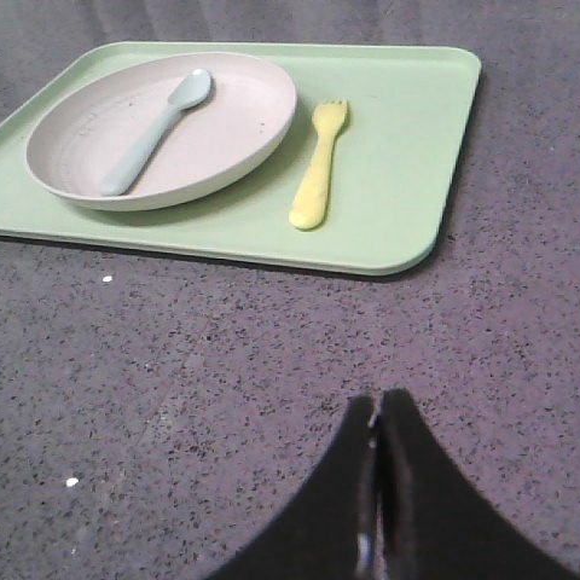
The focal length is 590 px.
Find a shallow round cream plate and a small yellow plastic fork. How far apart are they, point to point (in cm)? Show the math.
Shallow round cream plate: at (228, 133), depth: about 45.8 cm
Small yellow plastic fork: at (309, 204), depth: about 38.4 cm
Gap in the image plane: about 9.4 cm
Depth gap = 45.8 - 38.4 = 7.4 cm
Total distance = sqrt(gap in the image plane^2 + depth gap^2) = sqrt(9.4^2 + 7.4^2) = 12.0 cm
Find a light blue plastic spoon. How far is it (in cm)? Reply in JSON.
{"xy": [193, 90], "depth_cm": 49.2}
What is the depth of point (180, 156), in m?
0.440
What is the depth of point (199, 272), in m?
0.361
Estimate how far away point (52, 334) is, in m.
0.337
